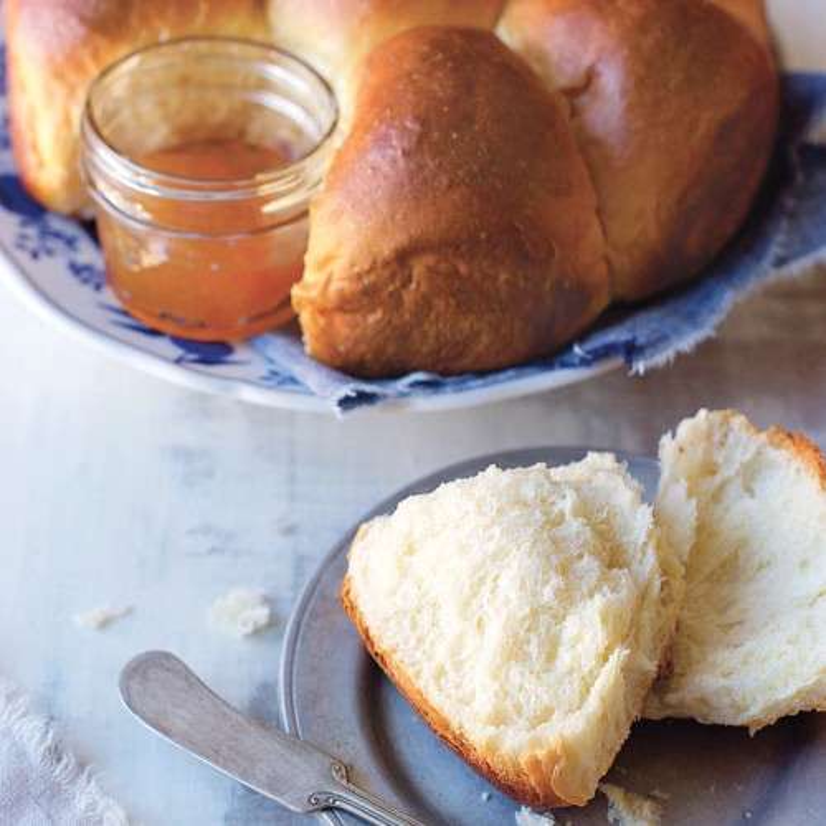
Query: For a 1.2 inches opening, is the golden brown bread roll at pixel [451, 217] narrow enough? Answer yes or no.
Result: no
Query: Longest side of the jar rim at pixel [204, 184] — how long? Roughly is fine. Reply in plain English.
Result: A ruler laid along the jar rim at pixel [204, 184] would read about 3 inches.
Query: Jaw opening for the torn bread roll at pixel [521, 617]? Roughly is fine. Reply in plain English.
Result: For the torn bread roll at pixel [521, 617], the width is 3 inches.
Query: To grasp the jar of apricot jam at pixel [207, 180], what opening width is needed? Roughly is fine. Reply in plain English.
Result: In reality, the jar of apricot jam at pixel [207, 180] is 3 inches wide.
